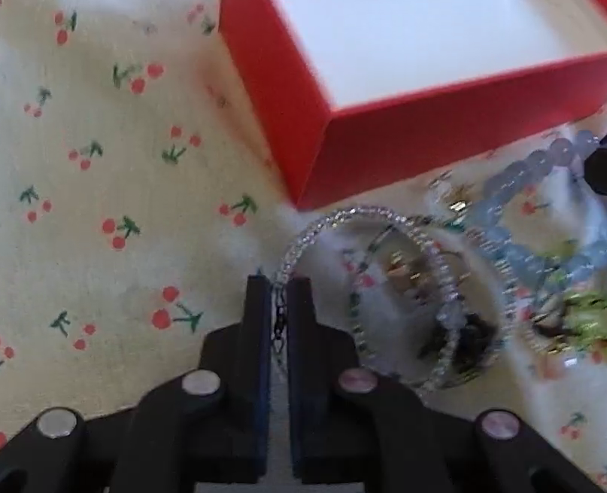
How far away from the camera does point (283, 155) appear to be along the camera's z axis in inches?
5.85

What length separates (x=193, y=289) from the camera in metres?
0.141

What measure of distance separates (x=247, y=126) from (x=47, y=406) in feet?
0.388

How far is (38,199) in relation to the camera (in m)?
0.139

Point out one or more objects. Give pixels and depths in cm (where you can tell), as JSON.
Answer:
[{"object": "chain", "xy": [277, 331]}, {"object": "red box", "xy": [417, 64], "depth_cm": 14.4}]

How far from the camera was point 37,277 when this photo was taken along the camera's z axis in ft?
0.433

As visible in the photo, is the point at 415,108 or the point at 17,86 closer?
the point at 415,108

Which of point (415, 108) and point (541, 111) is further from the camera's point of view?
point (541, 111)

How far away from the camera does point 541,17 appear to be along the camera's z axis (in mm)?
166

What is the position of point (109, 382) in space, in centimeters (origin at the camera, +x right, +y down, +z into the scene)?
(-5.7, 4.3, 12.8)

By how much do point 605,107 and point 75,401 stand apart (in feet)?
0.892

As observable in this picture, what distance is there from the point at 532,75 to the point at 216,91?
0.112 metres

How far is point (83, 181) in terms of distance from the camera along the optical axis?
0.143m

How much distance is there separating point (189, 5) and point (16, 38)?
77 mm

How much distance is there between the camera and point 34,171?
141 millimetres

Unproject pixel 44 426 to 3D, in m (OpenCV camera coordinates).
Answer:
(-0.043, 0.032, 0.066)

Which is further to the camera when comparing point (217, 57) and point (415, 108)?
point (217, 57)

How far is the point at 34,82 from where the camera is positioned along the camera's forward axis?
0.149 meters
